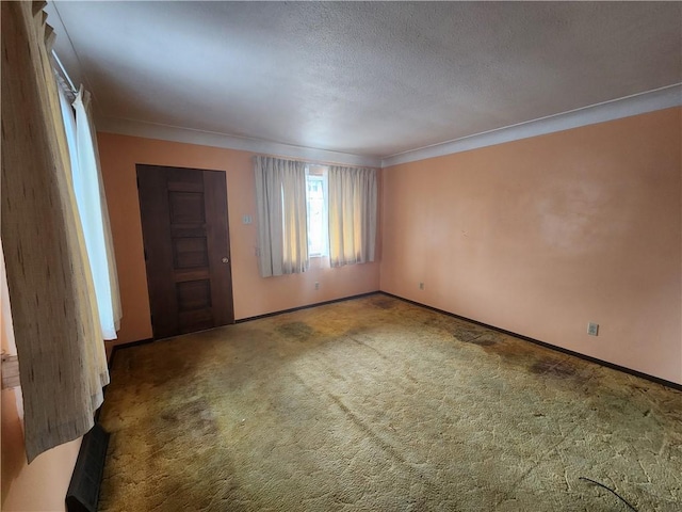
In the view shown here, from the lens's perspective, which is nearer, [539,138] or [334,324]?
[539,138]

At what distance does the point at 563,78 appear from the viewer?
6.73 feet

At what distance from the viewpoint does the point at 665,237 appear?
7.75 feet

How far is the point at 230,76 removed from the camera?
2.01 m

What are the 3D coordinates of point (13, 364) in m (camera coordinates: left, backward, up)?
(0.97, -0.86, -0.32)

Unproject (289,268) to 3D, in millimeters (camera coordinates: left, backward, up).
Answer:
(734, -4117, -174)

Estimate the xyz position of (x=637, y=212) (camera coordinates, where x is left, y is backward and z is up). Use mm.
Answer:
(-2544, -2484, 370)

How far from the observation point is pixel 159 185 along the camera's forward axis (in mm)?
3213

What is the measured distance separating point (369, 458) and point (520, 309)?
2.58m

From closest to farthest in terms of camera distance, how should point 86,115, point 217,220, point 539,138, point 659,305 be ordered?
point 86,115 < point 659,305 < point 539,138 < point 217,220

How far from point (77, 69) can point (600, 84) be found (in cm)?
368

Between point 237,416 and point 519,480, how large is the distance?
5.90ft

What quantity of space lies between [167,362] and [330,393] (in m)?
1.71

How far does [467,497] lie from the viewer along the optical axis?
149cm

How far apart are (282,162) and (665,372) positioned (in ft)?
14.5

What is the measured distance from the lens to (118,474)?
63.9 inches

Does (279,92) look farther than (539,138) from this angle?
No

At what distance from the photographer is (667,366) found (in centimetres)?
243

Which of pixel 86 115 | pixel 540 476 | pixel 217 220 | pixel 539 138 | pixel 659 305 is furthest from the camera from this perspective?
pixel 217 220

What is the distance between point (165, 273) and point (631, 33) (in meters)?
4.25

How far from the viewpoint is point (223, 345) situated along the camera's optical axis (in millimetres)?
3242

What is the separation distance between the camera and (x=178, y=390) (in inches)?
94.3

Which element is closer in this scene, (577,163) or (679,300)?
(679,300)
